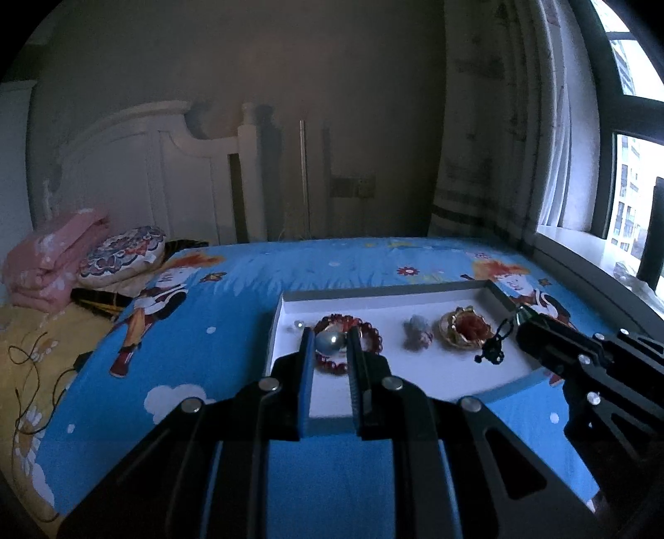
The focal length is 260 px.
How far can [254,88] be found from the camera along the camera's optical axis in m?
0.760

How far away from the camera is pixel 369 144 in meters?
0.883

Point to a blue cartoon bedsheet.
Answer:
(332, 261)

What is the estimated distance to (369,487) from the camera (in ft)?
0.426

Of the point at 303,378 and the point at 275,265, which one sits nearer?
the point at 303,378

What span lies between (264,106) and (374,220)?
63.3 centimetres

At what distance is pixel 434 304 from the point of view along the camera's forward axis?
1.059 ft

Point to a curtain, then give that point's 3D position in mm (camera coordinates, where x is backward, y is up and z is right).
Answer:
[490,145], at (-591, 384, 477)

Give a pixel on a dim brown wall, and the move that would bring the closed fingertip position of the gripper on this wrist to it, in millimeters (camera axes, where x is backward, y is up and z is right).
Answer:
(290, 83), offset (-633, 753, -154)

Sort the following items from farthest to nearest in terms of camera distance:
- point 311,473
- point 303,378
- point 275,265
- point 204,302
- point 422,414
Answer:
point 275,265 → point 204,302 → point 311,473 → point 303,378 → point 422,414

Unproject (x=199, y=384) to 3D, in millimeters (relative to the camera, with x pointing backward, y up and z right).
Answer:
(-211, -110, -130)

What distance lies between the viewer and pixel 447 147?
68.7cm

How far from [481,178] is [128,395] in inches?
35.73

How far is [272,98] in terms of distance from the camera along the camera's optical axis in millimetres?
787

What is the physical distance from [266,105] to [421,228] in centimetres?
80.1

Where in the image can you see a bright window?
(634,198)

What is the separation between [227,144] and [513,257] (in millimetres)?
984

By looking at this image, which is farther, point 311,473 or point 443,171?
point 443,171

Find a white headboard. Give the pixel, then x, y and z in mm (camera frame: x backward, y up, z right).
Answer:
[166,166], at (-828, 440, -681)

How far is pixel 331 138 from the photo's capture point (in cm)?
87.1

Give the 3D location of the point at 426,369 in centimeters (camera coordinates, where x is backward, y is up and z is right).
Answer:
(-22.8, -9.5, 9.4)

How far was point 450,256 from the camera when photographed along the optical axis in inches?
18.86
